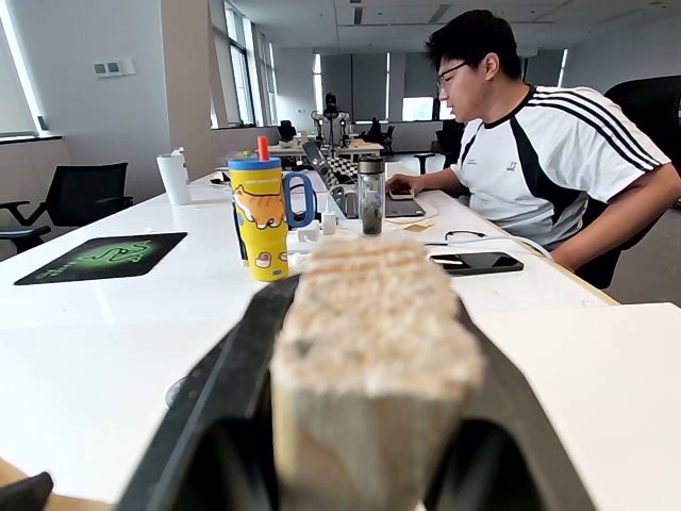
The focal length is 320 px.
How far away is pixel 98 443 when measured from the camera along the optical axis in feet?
0.939

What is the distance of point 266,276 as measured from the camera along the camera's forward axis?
583mm

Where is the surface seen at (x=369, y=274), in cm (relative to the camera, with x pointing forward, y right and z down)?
(7.6, 0.5, 0.1)

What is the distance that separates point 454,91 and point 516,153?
0.244 meters

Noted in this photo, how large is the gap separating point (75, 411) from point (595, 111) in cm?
107.6

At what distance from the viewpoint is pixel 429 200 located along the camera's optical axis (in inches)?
44.37

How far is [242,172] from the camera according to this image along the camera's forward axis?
506mm

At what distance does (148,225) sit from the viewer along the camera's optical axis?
3.179 feet

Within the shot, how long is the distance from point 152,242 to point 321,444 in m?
0.903

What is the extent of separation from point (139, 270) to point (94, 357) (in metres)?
0.292

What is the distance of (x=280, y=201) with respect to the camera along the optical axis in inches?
21.47

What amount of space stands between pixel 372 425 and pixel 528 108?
1020 millimetres

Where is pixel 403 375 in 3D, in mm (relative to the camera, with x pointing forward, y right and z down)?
(60, 11, 19)

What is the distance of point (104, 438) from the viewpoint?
292mm

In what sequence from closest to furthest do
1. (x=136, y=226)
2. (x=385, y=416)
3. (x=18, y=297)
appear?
(x=385, y=416) → (x=18, y=297) → (x=136, y=226)

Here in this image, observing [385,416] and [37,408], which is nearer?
[385,416]

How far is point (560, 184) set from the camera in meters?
0.812

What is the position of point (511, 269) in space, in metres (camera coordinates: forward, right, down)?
(0.589, 0.299, -0.002)

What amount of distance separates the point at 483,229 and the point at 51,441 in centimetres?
85.8

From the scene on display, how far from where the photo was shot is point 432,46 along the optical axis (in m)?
0.892

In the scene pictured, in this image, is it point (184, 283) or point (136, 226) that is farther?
point (136, 226)

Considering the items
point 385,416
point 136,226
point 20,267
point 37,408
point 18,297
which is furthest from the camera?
point 136,226

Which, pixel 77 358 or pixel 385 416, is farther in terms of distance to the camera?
pixel 77 358
